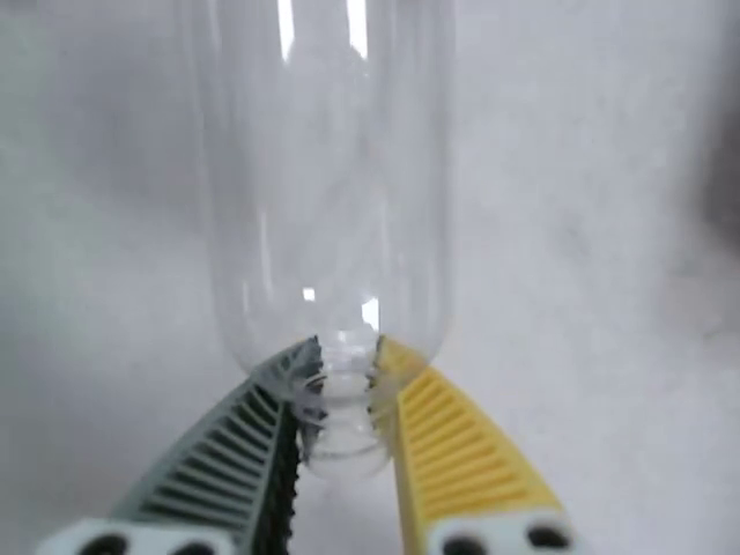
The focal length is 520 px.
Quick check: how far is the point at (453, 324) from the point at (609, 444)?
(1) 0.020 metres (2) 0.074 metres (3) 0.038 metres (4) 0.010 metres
(2)
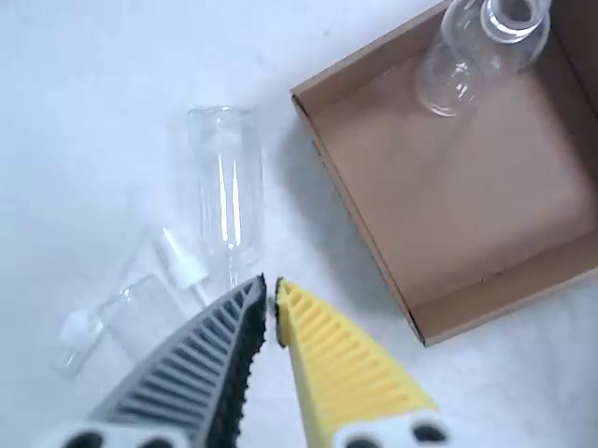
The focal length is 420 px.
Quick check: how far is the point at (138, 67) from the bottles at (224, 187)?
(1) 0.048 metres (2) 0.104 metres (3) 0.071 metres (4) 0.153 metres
(2)
